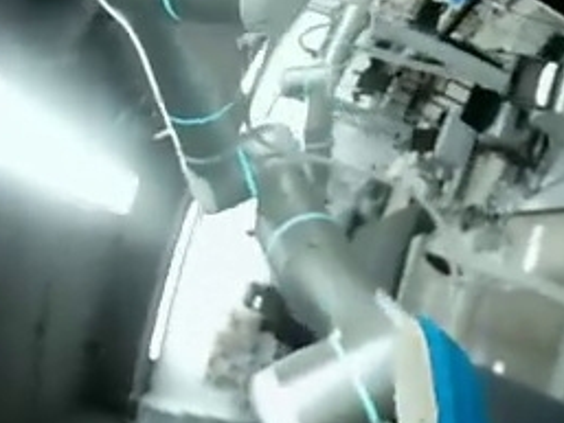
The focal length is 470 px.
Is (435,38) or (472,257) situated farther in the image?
(435,38)

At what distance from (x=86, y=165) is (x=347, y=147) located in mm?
3084

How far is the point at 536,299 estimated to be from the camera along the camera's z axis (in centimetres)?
161.1

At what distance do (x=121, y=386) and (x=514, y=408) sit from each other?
541.9cm

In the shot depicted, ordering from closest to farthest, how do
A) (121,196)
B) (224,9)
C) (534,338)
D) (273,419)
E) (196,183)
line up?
1. (224,9)
2. (273,419)
3. (196,183)
4. (534,338)
5. (121,196)

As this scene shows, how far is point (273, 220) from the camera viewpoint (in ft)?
1.80

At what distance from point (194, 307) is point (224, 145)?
15.747 ft

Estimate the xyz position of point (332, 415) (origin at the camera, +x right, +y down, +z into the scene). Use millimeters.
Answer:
(38, 173, 370)

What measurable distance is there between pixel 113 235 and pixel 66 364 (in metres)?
1.38

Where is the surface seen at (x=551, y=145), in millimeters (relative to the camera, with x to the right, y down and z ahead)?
(1188, -354, 1861)

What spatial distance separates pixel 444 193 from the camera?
10.479 ft

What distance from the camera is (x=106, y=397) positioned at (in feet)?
16.49

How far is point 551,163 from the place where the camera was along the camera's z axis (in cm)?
181.5

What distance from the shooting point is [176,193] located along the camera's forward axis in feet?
17.20

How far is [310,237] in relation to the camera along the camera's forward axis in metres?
0.51

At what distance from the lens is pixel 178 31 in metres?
0.38

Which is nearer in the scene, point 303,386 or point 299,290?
point 303,386

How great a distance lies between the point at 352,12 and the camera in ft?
5.51

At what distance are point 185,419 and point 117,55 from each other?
105.95 inches

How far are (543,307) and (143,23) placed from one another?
5.631 feet

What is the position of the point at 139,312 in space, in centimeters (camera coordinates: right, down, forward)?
(-169.4, 102.3, 512.2)

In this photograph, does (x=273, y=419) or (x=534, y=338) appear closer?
(x=273, y=419)

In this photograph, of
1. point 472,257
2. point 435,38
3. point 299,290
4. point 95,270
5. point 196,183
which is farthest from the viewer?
point 95,270
